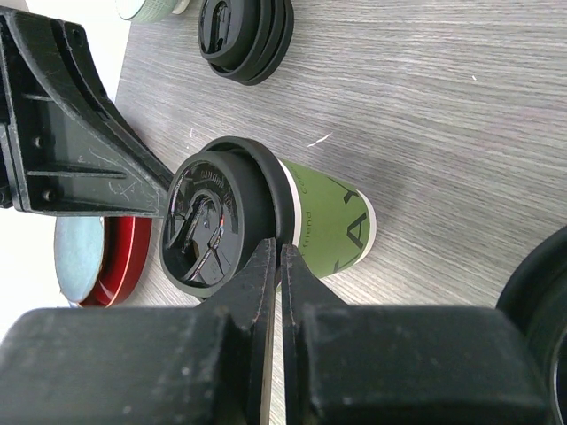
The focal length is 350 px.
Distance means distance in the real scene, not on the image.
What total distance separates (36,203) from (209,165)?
102mm

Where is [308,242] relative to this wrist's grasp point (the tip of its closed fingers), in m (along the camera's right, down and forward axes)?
(0.014, -0.003, 0.019)

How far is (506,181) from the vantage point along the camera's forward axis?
0.187m

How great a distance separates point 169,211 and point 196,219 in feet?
0.064

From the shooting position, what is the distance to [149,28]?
48.4 centimetres

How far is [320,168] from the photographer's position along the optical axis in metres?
0.273

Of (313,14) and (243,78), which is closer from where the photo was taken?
(313,14)

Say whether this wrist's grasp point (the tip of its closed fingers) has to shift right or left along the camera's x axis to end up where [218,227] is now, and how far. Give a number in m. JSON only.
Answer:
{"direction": "left", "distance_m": 0.027}

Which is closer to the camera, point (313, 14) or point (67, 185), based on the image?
point (67, 185)

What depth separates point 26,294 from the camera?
0.655m

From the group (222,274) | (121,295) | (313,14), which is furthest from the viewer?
(121,295)

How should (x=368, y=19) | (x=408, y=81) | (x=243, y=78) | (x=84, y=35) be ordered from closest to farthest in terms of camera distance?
(x=84, y=35) → (x=408, y=81) → (x=368, y=19) → (x=243, y=78)

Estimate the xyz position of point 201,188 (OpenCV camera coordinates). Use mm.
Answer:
(-40, -12, 169)

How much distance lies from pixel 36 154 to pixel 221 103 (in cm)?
21.1

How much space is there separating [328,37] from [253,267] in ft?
0.750

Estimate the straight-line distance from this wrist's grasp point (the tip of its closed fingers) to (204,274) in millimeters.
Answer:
40

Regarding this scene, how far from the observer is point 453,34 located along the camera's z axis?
209 mm

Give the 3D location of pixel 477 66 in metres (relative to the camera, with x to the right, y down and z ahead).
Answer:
(0.112, -0.084, 0.199)

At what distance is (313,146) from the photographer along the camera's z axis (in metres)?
0.278

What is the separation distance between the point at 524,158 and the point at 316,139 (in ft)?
0.463

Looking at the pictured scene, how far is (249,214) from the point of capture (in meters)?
0.145

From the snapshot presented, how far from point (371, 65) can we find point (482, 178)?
11.1cm

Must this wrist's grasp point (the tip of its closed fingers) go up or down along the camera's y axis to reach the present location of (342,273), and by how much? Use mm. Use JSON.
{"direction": "down", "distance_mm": 27}

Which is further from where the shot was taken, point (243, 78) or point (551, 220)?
point (243, 78)

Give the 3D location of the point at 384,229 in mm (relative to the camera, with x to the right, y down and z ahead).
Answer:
(67, 12, 234)

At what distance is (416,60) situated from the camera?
0.734 ft

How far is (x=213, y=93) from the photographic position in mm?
373
